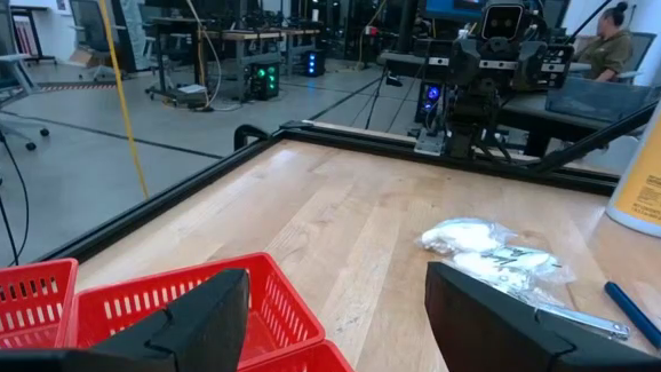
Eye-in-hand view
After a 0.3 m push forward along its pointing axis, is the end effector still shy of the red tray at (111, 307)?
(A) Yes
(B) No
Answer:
(B) No
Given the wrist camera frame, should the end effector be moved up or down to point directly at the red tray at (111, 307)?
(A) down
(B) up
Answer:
(A) down
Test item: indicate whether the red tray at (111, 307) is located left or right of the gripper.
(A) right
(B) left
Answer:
(B) left
